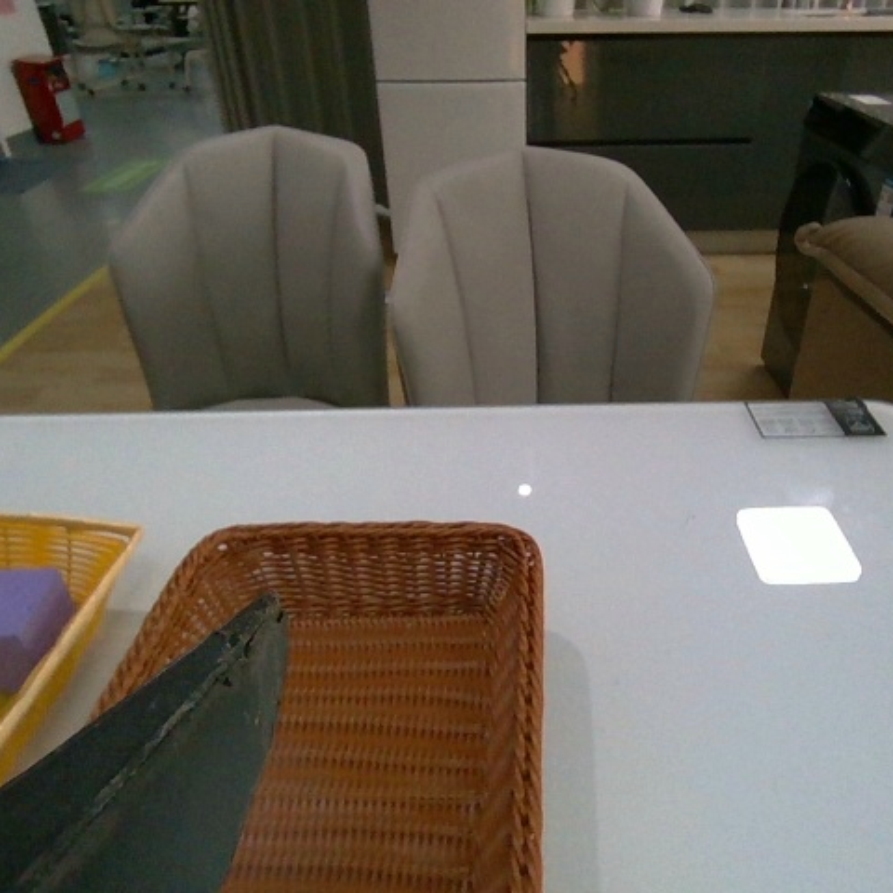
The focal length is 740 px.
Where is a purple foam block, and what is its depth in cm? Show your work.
Pixel: (0, 618)
Endpoints: (5, 570), (5, 691)
Apparent size = 691 - 570 = 121 px
Actual size: about 8.2 cm
Distance from the camera = focal length * actual size / apparent size = 740 * 8.2 / 121 = 50.1 cm
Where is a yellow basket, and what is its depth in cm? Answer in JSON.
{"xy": [88, 549], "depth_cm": 56.3}
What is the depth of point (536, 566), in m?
0.503
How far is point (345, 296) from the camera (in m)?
1.151
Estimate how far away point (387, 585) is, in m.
0.545
